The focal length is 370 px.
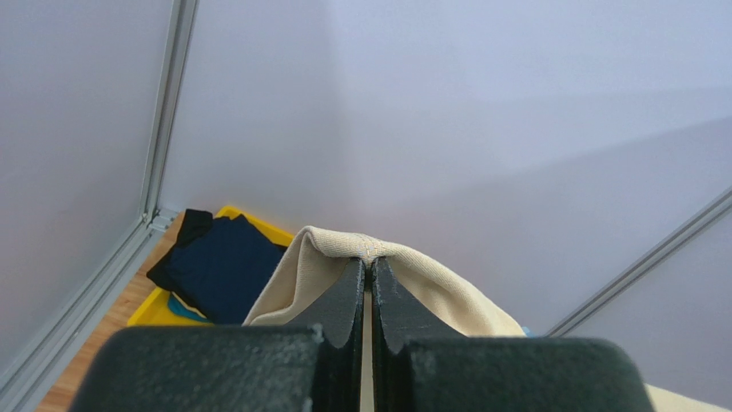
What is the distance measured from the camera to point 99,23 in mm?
437

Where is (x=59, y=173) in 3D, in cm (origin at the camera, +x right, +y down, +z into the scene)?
(-40.8, -4.7, 48.0)

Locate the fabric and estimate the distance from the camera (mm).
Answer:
(421,270), 141 mm

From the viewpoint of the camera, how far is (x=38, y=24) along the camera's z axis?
349 mm

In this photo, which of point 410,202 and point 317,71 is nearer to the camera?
point 317,71

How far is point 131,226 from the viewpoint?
0.827 metres

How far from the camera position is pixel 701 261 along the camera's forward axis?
35.00 inches

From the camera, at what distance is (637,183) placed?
83.6 centimetres

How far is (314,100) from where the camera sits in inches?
28.95

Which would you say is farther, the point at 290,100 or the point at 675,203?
the point at 675,203

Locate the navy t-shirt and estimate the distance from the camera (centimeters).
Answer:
[223,274], 71.0 centimeters

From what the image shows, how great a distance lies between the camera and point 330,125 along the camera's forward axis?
76.5 centimetres

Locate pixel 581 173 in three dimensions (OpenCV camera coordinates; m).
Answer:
(0.469, -0.081, 0.823)

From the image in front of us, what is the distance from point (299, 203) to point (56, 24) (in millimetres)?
560

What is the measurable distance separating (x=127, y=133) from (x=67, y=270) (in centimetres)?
25.2

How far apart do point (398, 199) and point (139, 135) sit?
0.543 metres

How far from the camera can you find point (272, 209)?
89.4 cm

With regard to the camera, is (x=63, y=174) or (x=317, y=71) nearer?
(x=63, y=174)

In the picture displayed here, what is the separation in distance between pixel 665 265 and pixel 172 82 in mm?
1238
